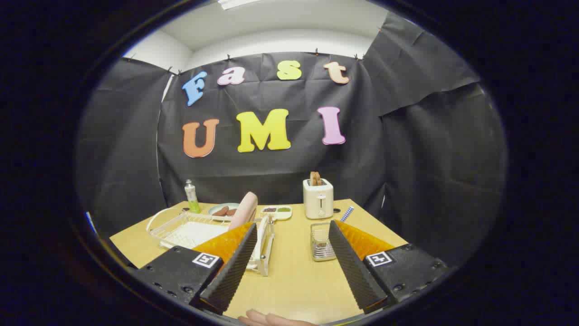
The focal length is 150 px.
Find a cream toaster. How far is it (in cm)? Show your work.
Location: (318, 194)
Opposite edges: (303, 199), (333, 198)
Apparent size = sqrt((333 - 303)**2 + (199 - 198)**2) = 30 px
Physical size ~ 12.8 cm
Depth = focal length * physical size / apparent size = 150 * 12.8 / 30 = 64.0 cm
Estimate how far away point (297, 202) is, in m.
0.940
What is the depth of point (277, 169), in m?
0.926
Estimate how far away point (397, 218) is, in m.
0.754
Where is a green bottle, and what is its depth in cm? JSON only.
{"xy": [190, 188], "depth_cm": 60.0}
